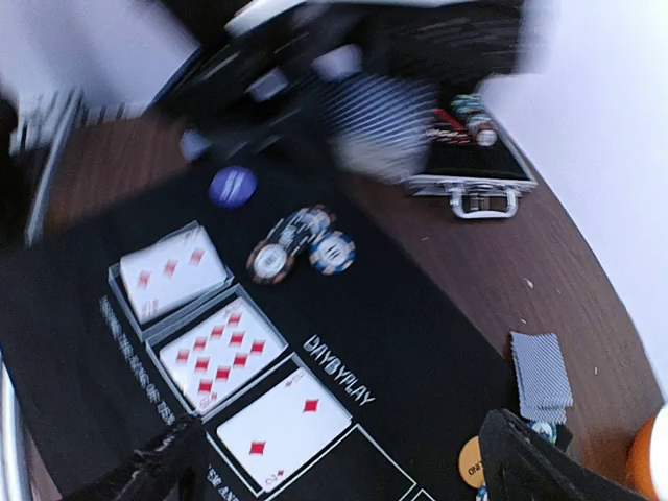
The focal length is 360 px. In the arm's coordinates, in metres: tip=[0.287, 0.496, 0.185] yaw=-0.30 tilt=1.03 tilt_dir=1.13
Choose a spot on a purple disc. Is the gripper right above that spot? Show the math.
Purple disc: pixel (233, 187)
Spot straight below the gripper: (293, 454)
Offset right in the picture ≈ -0.077 m
Offset up in the picture ≈ 0.253 m
Picture right, in the arm's axes = (cos(yaw), sin(yaw)) = (cos(-0.30), sin(-0.30)) = (0.955, -0.296)
Picture up, in the arm's axes = (-sin(yaw), cos(yaw)) = (0.296, 0.955)
Move = offset right × picture right + offset up × picture up = -0.077 × (0.955, -0.296) + 0.253 × (0.296, 0.955) = (0.001, 0.264) m
Target = tip + move = (0.287, 0.496) + (0.001, 0.264) = (0.288, 0.760) m
Distance to move = √(0.001² + 0.264²) = 0.264 m
Lined up (within 0.02 m)? 0.264 ≥ 0.02, so no
